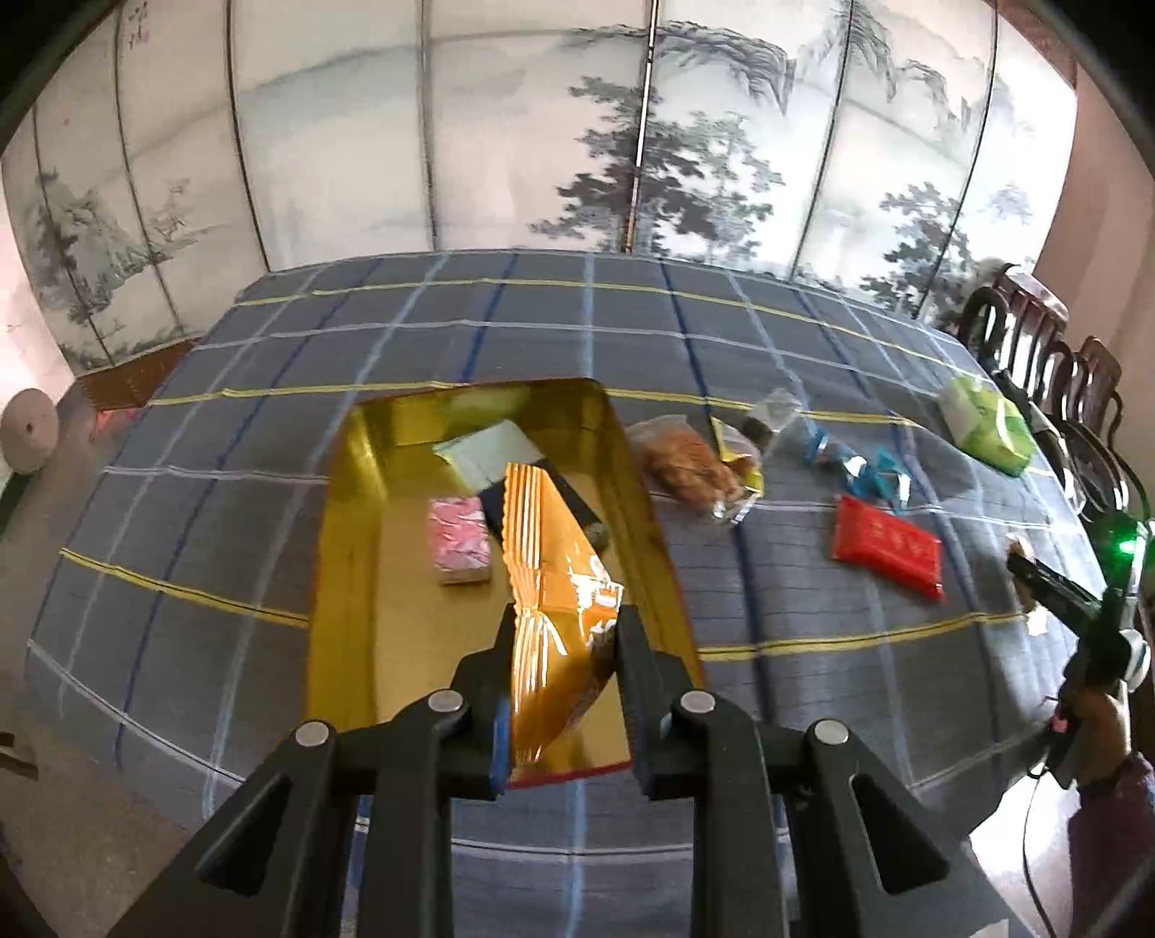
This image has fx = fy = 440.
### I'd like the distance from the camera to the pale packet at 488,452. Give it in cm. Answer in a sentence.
The camera is separated from the pale packet at 488,452 by 30 centimetres.

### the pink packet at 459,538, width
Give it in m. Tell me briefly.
In reality, the pink packet at 459,538 is 0.03 metres wide.

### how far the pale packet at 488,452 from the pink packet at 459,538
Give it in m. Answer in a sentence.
The real-world distance between the pale packet at 488,452 and the pink packet at 459,538 is approximately 0.07 metres.

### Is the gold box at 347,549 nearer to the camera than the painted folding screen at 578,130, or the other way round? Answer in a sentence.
Weighing the painted folding screen at 578,130 against the gold box at 347,549 for camera distance, the nearer is the gold box.

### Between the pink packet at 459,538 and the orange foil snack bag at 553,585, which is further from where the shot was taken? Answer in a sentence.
Between the orange foil snack bag at 553,585 and the pink packet at 459,538, the object deeper in the scene is the pink packet.

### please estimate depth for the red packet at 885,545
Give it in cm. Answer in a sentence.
In this image, the depth of the red packet at 885,545 is roughly 27 centimetres.

